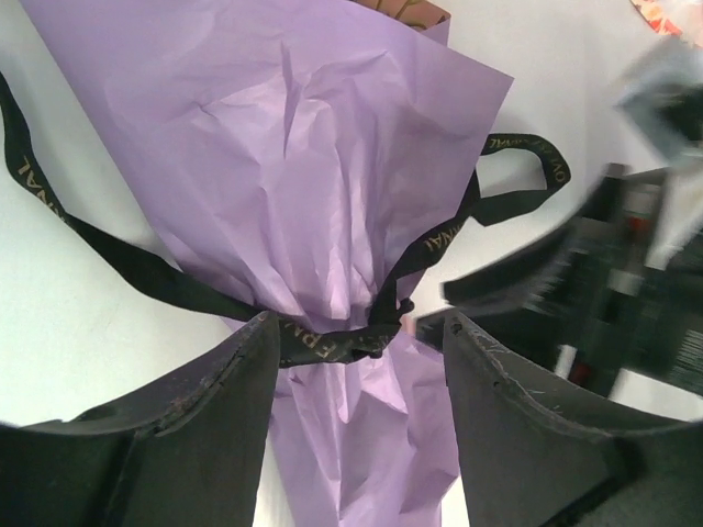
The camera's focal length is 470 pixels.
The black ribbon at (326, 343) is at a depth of 23.3 centimeters.
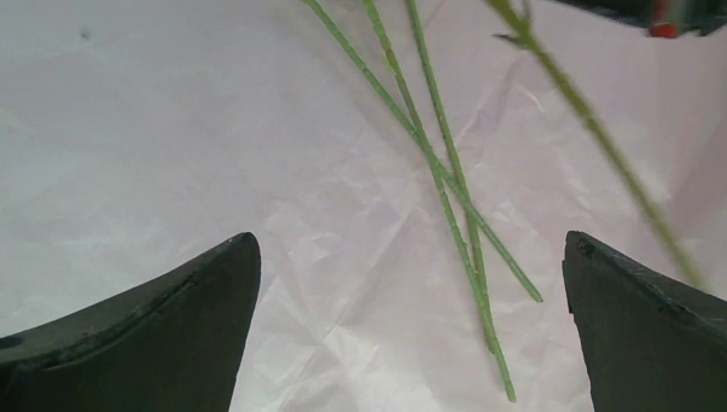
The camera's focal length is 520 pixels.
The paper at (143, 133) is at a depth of 29.4 centimeters.
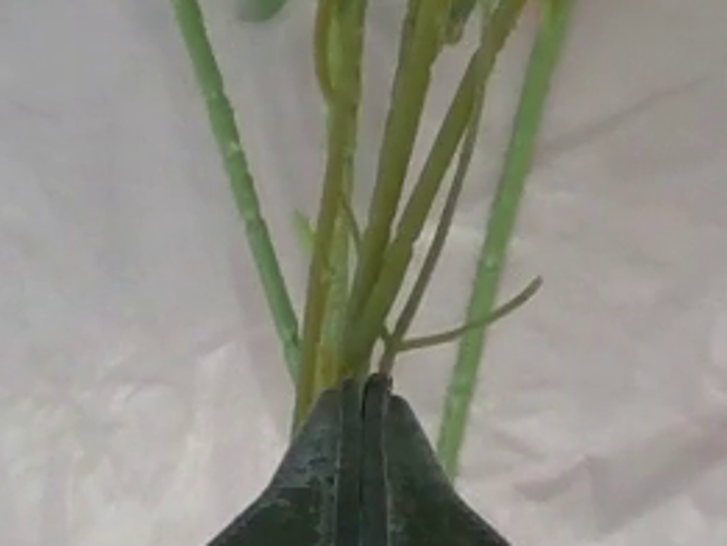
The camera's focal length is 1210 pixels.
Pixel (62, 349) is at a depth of 28.6 centimeters.
